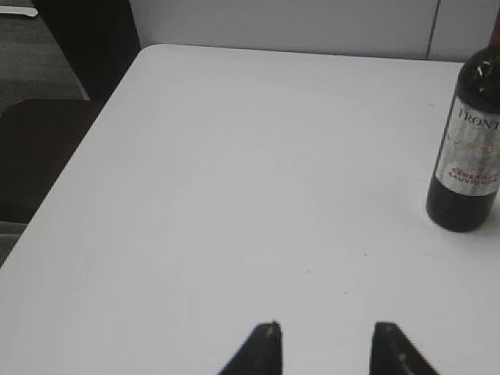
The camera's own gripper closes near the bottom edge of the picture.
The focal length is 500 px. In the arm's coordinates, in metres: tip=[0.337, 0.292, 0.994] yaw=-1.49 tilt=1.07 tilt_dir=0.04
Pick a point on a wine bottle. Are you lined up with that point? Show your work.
Wine bottle: pixel (496, 88)
Where the gripper would land, going straight down: below the image
Gap right in the image: about 0.129 m
Gap up in the image: about 0.251 m
Image right, in the arm's axes = (cos(yaw), sin(yaw)) = (cos(-1.49), sin(-1.49)) = (0.081, -0.997)
Image up, in the arm's axes = (-sin(yaw), cos(yaw)) = (0.997, 0.081)
Move = gap right * image right + gap up * image up = 0.129 * (0.081, -0.997) + 0.251 * (0.997, 0.081) = (0.261, -0.108) m
Target = tip + move = (0.337, 0.292) + (0.261, -0.108) = (0.598, 0.184) m
Length of the move = sqrt(0.261^2 + (-0.108)^2) = 0.282 m
Lined up (within 0.02 m)? 0.282 >= 0.02, so no
